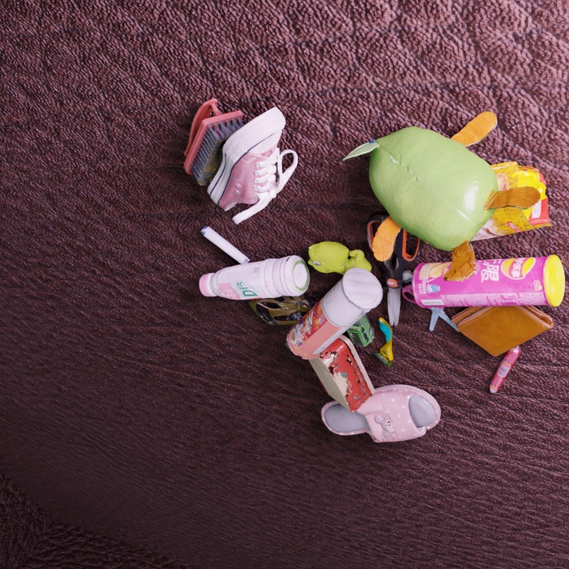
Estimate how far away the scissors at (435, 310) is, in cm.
117.7
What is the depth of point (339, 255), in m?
1.15
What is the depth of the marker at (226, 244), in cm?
126.5
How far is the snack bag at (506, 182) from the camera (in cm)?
96.4
